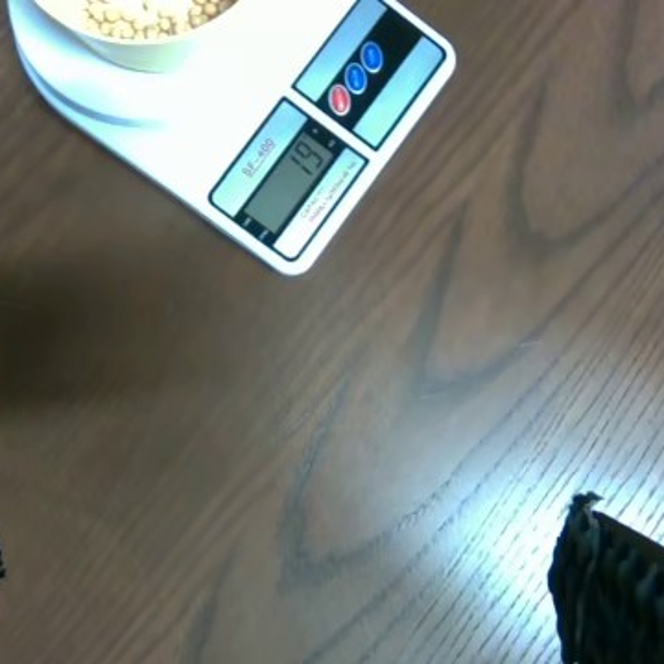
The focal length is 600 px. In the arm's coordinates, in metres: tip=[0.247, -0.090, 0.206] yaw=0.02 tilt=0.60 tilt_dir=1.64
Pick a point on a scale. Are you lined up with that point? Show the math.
Scale: at (266, 130)
Going straight down, the gripper lands at: (289, 455)
Gap right in the picture ~ -0.013 m
Gap up in the picture ~ 0.164 m
Picture right, in the arm's axes = (cos(yaw), sin(yaw)) = (cos(0.02), sin(0.02)) = (1.000, 0.020)
Picture up, in the arm's axes = (-sin(yaw), cos(yaw)) = (-0.020, 1.000)
Move = gap right * picture right + gap up * picture up = -0.013 * (1.000, 0.020) + 0.164 * (-0.020, 1.000) = (-0.016, 0.164) m
Goal = tip + move = (0.247, -0.090) + (-0.016, 0.164) = (0.231, 0.074) m
Distance to move = sqrt((-0.016)**2 + 0.164**2) = 0.165 m
Lined up (within 0.02 m)? 0.165 >= 0.02, so no
